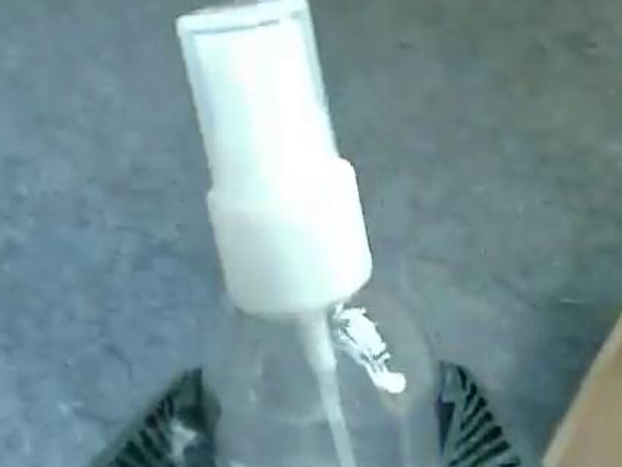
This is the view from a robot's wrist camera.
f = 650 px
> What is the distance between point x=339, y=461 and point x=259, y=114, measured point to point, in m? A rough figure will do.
0.06
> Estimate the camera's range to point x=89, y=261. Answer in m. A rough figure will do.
0.35
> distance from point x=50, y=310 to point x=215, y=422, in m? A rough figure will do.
0.25
